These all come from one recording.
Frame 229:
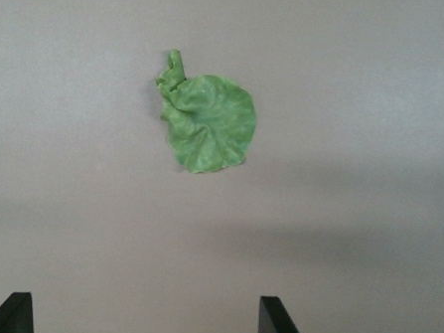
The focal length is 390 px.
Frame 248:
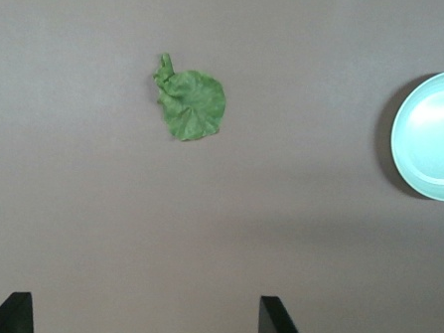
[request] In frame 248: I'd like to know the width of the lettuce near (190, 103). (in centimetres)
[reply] 11.0 cm or so.
